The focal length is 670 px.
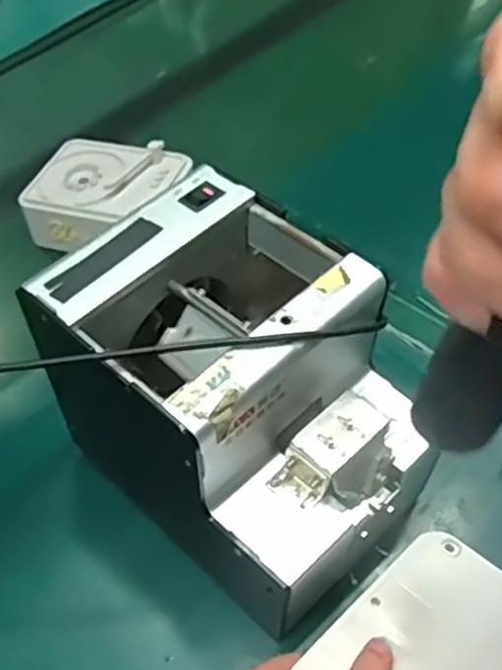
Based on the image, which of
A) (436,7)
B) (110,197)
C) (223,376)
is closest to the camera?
(223,376)

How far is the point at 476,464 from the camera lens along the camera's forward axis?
415mm

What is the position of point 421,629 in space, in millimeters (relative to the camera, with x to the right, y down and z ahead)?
(80, 139, 303)

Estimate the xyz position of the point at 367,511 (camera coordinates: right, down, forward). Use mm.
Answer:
(56, 87, 322)

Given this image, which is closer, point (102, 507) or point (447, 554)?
point (447, 554)

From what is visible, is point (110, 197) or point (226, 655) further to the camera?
point (110, 197)

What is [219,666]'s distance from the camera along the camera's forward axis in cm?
34.0

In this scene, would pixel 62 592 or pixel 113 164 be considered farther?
pixel 113 164

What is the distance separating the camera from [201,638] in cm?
34.9

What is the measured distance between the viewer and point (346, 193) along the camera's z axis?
31.23 inches

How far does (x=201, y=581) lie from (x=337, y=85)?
1.914 ft

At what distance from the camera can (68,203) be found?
0.56 meters

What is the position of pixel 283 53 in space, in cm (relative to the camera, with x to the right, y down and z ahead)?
(3.0, -27.9, 76.0)

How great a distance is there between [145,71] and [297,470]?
891 millimetres

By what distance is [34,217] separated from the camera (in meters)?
0.57

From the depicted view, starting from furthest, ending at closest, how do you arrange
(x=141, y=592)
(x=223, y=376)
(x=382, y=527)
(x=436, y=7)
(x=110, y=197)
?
(x=436, y=7) → (x=110, y=197) → (x=141, y=592) → (x=382, y=527) → (x=223, y=376)

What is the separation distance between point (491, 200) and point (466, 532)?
0.26 m

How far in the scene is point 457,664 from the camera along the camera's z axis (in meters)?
0.29

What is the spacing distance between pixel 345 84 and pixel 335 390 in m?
0.51

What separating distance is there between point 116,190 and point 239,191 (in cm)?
23.1

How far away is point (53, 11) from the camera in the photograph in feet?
2.94

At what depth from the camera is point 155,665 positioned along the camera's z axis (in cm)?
34.0

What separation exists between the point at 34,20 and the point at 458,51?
564 mm
